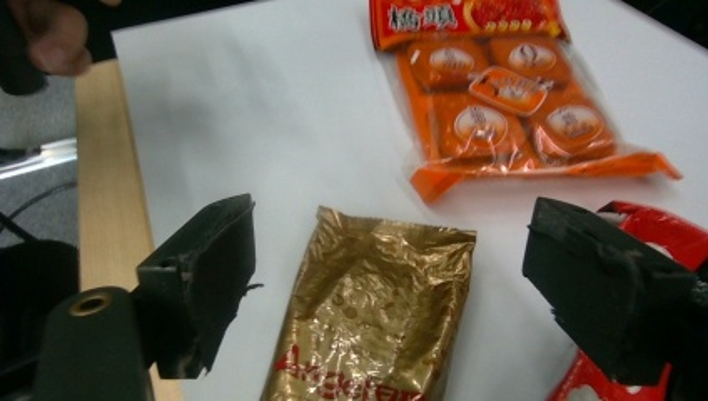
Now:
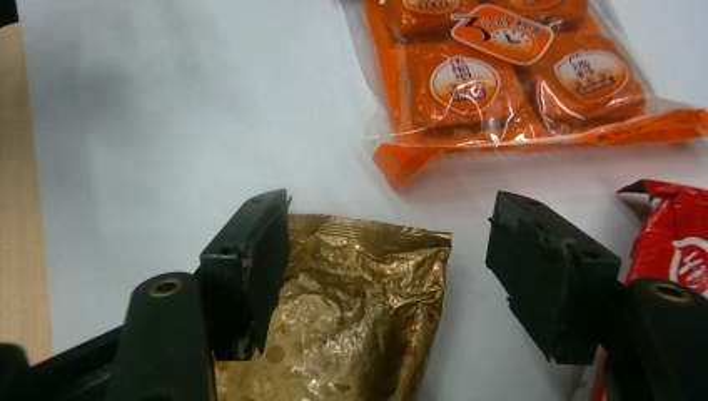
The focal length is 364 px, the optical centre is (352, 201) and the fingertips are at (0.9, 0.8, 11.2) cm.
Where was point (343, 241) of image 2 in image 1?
[392, 238]
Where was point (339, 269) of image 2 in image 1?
[391, 259]
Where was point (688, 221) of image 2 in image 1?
[645, 230]
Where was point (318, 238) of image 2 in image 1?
[373, 236]
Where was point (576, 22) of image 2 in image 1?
[564, 84]
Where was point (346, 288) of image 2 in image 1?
[397, 271]
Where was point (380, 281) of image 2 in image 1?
[422, 267]
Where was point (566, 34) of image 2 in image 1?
[556, 92]
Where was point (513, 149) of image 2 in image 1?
[517, 177]
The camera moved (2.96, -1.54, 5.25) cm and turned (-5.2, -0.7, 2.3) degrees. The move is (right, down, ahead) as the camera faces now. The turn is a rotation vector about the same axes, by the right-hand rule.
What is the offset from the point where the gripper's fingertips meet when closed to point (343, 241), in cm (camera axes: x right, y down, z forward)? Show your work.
In image 1: (392, 238)
Lens distortion: small
Corrected for the turn = (392, 238) rotated by (5.2, 0.7, -2.3) degrees = (397, 203)
Shift in x = 397 - 343 = 54 px
Pixels from centre = 397 - 352 = 45 px
Depth = (focal length · move right - pixels from centre · move ahead) / shift = (364 · 2.96 - 45 · 5.25) / 54 = (1077.44 - 236.25) / 54 = 841.19 / 54 = 15.6 cm
Right of the camera = (x - centre x) · depth / focal length = (343 - 352) · 15.6 / 364 = -0.4 cm
Down from the camera = (y - centre y) · depth / focal length = (241 - 201) · 15.6 / 364 = 1.7 cm
From the fingertips = (right, down, depth) - fingertips = (-0.4, 1.7, 15.6) - (0.9, 0.8, 11.2) = (-1.3, 0.9, 4.4) cm
Between the fingers? no
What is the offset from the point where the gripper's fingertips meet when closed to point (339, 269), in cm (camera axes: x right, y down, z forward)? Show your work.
In image 1: (391, 259)
Lens distortion: small
Corrected for the turn = (391, 259) rotated by (5.2, 0.7, -2.3) degrees = (397, 224)
Shift in x = 397 - 339 = 58 px
Pixels from centre = 397 - 352 = 45 px
Depth = (focal length · move right - pixels from centre · move ahead) / shift = (364 · 2.96 - 45 · 5.25) / 58 = (1077.44 - 236.25) / 58 = 841.19 / 58 = 14.5 cm
Right of the camera = (x - centre x) · depth / focal length = (339 - 352) · 14.5 / 364 = -0.5 cm
Down from the camera = (y - centre y) · depth / focal length = (269 - 201) · 14.5 / 364 = 2.7 cm
From the fingertips = (right, down, depth) - fingertips = (-0.5, 2.7, 14.5) - (0.9, 0.8, 11.2) = (-1.4, 1.9, 3.3) cm
Between the fingers? no
